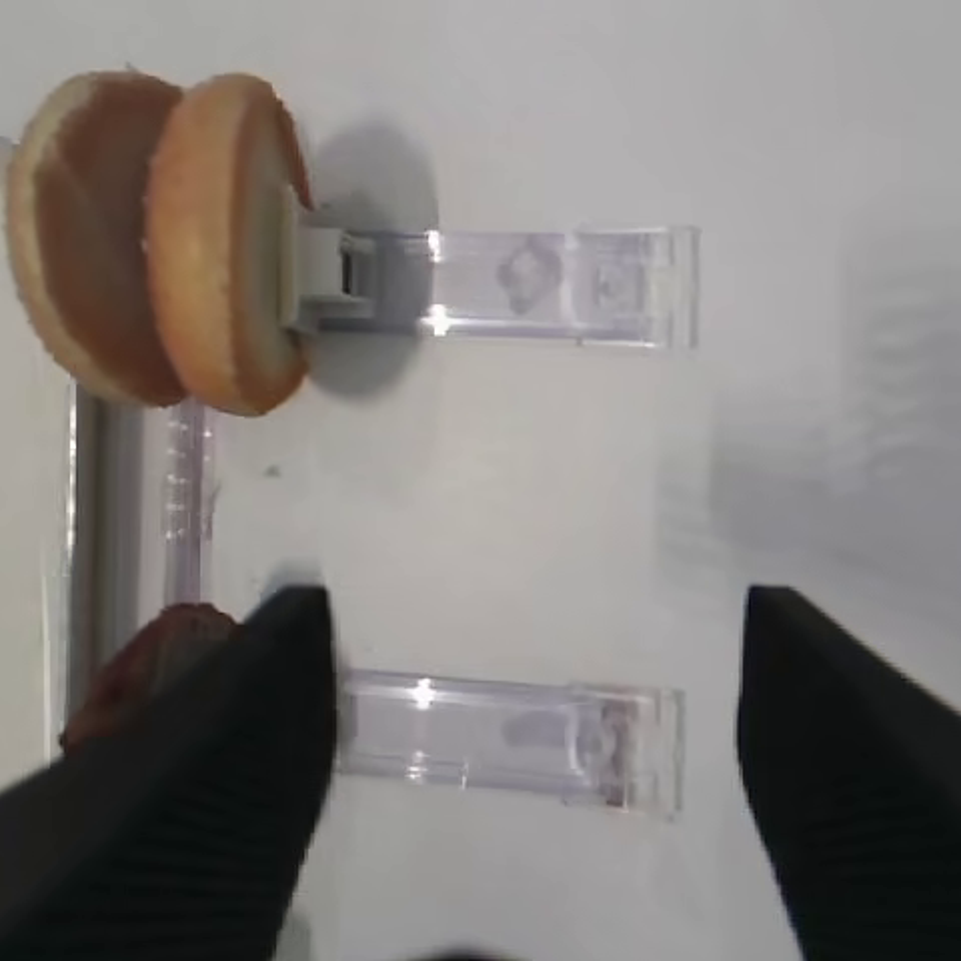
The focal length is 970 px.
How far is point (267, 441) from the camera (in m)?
0.330
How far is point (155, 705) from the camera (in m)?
0.090
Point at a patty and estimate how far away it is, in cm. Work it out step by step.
Pixel: (143, 671)
Edge pixels: (60, 737), (212, 607)
Size in pixels = √((212 - 60)² + (737 - 607)²) = 200 px
True size ≈ 5.5 cm
Distance from the camera = focal length · true size / size in pixels = 970 · 5.5 / 200 = 26.7 cm
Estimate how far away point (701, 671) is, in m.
0.312
